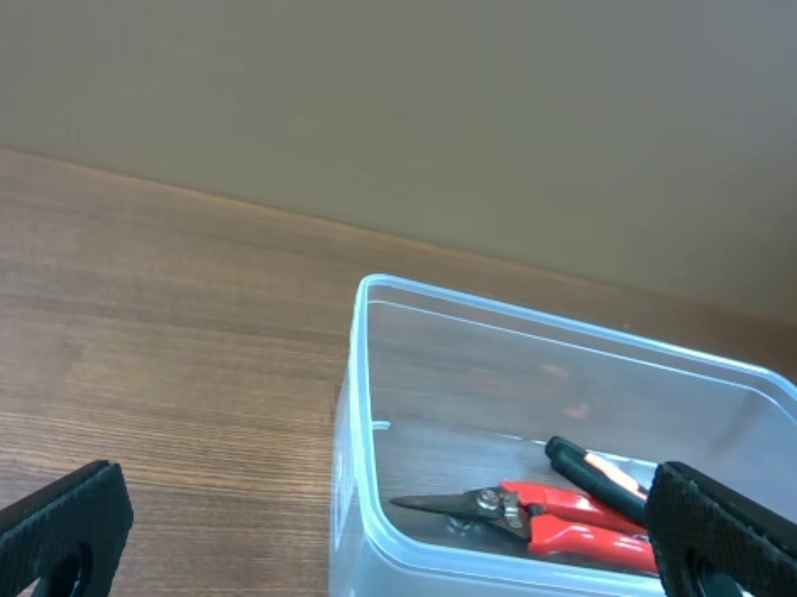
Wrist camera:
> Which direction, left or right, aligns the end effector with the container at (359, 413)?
Left!
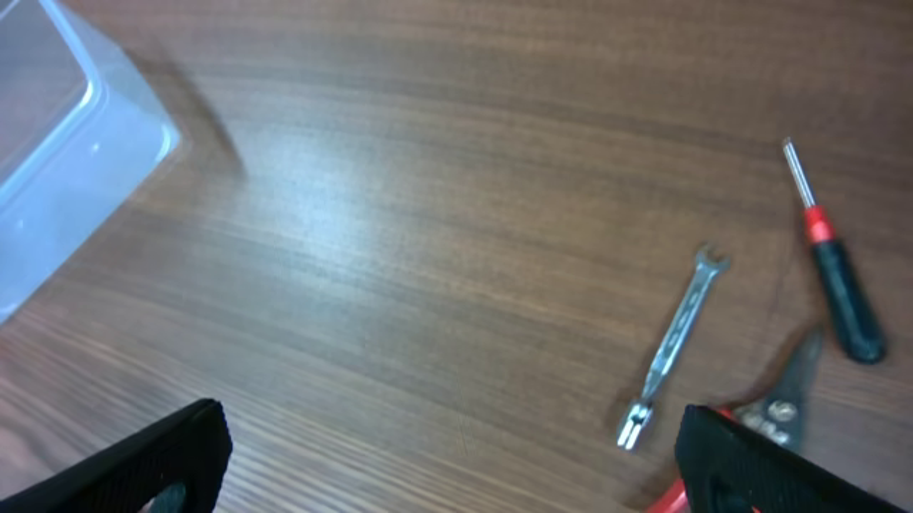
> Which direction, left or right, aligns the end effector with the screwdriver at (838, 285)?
Right!
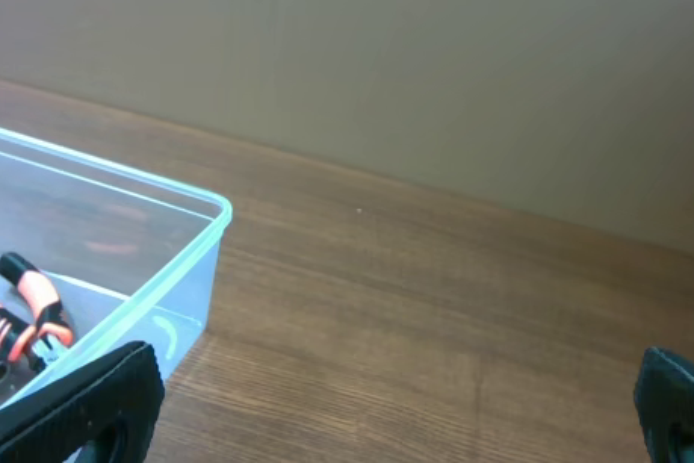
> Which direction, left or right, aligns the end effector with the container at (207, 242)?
Left!
